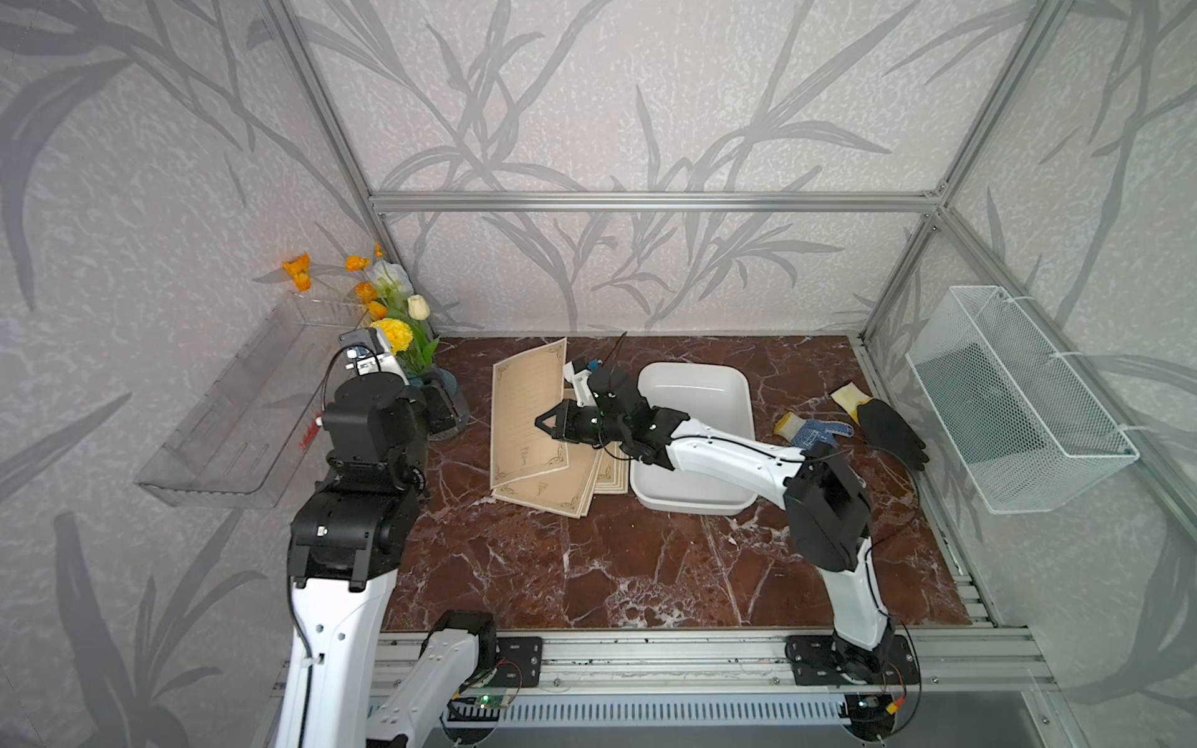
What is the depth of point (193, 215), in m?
0.602
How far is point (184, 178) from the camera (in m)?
0.587
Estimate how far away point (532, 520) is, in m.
0.910
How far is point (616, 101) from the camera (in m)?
0.836
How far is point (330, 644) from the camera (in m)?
0.363
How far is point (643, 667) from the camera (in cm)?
75.7
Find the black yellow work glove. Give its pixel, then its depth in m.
(898, 444), 1.006 m
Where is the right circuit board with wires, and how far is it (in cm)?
(871, 718), 72.6 cm
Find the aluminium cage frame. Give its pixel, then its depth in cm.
(936, 205), 95.7 cm
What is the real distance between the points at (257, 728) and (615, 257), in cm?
105.2
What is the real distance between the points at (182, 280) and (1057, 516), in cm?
129.9
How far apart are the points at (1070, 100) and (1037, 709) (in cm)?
94.5
